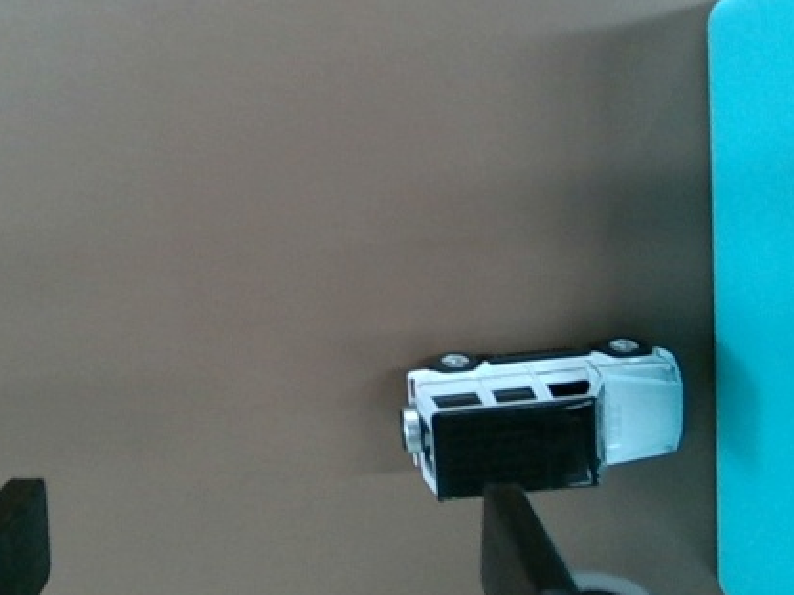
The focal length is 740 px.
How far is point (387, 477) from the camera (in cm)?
37.3
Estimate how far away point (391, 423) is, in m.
0.367
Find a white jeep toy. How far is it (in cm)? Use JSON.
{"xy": [542, 418], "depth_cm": 31.5}
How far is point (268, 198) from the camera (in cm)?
34.4
